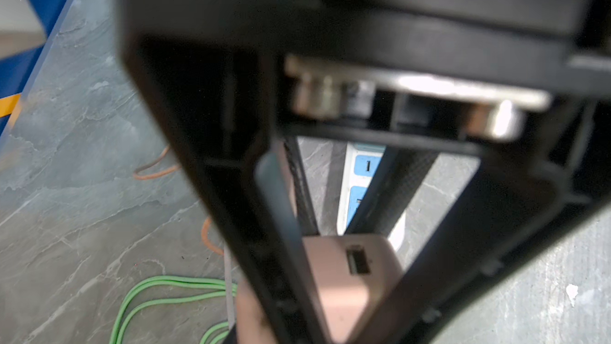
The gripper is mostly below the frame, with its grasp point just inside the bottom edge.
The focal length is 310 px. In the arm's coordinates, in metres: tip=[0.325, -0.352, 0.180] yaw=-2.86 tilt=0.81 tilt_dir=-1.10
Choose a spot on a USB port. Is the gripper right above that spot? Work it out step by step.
USB port: at (357, 260)
Where the gripper would land: (327, 330)
Gap right in the picture ≈ 0.013 m
Gap up in the picture ≈ 0.018 m
Picture right, in the arm's axes = (cos(yaw), sin(yaw)) = (cos(-2.86), sin(-2.86)) = (-0.961, -0.278)
Picture up, in the arm's axes = (-sin(yaw), cos(yaw)) = (0.278, -0.961)
Move = gap right · picture right + gap up · picture up = 0.013 · (-0.961, -0.278) + 0.018 · (0.278, -0.961) = (-0.007, -0.021) m
Target = tip + move = (0.325, -0.352) + (-0.007, -0.021) = (0.318, -0.373) m
Distance to move = √((-0.007)² + (-0.021)²) = 0.022 m
Lined up (within 0.02 m)? 0.022 ≥ 0.02, so no
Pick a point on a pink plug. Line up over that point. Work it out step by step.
Pink plug: at (348, 306)
Where the gripper would land: (327, 330)
Gap right in the picture ≈ 0.010 m
Gap up in the picture ≈ 0.010 m
Picture right, in the arm's axes = (cos(yaw), sin(yaw)) = (cos(-2.86), sin(-2.86)) = (-0.961, -0.278)
Picture up, in the arm's axes = (-sin(yaw), cos(yaw)) = (0.278, -0.961)
Move = gap right · picture right + gap up · picture up = 0.010 · (-0.961, -0.278) + 0.010 · (0.278, -0.961) = (-0.007, -0.012) m
Target = tip + move = (0.325, -0.352) + (-0.007, -0.012) = (0.318, -0.364) m
Distance to move = √((-0.007)² + (-0.012)²) = 0.014 m
Lined up before the move (within 0.02 m)? 0.014 < 0.02, so yes
